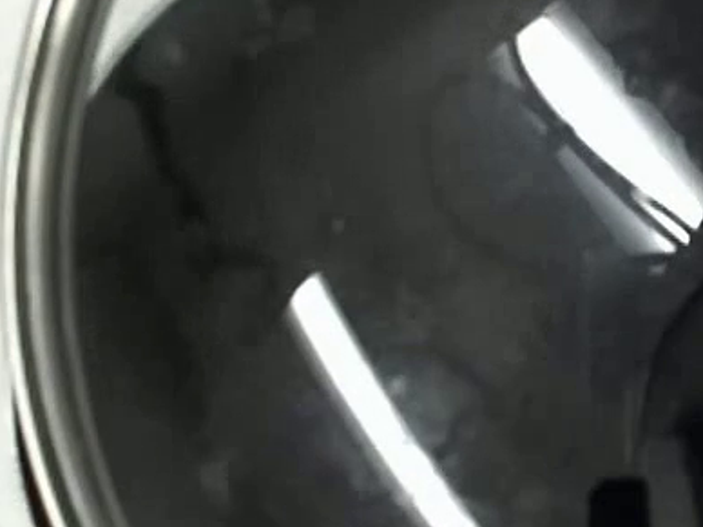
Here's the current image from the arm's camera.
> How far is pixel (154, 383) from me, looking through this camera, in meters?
0.242 meters
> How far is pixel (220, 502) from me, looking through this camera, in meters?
0.242 meters
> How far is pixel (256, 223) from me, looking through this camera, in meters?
0.235 meters
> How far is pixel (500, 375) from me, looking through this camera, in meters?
0.227 meters
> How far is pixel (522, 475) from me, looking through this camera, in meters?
0.227 meters
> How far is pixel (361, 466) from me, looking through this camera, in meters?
0.235 meters
